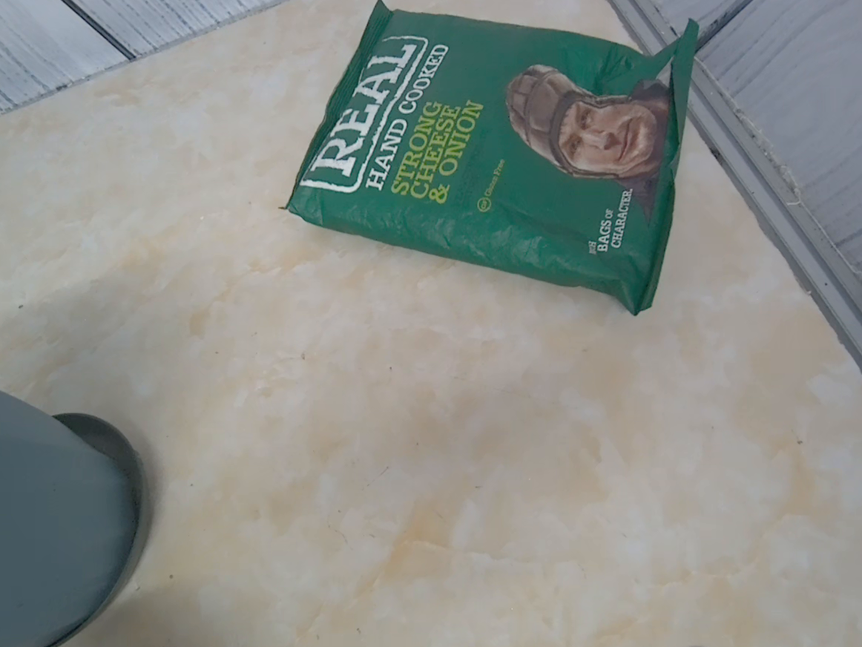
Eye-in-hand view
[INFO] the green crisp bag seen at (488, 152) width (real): 0.241 m
